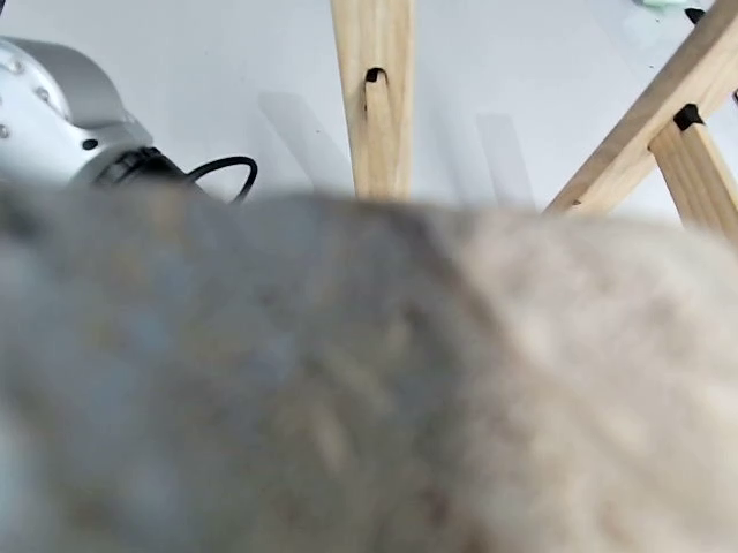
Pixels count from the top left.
How far apart are the point at <175, 120> and the point at <575, 482> in real space, point to point? Reply in plain English.

About 346 mm, straight-line.

Which is closer: the point at <152, 20>, the point at <516, 351>? Reply in plain English.

The closer one is the point at <516, 351>.

How far from the camera would you say the point at <575, 482> is? Reply in plain English.

Approximately 65 mm.

Where along the depth axis is the point at <140, 38>, counting from the camera? Reply in plain English.

312 mm.

Depth estimate for the point at <605, 389>, please. Reply in plain English.

Roughly 78 mm.

What distance separates the point at <302, 146> from the camera? Reply in plain English.

Roughly 289 mm.

Are the camera and the point at <175, 120> more than 400 mm apart? Return a boolean.

False

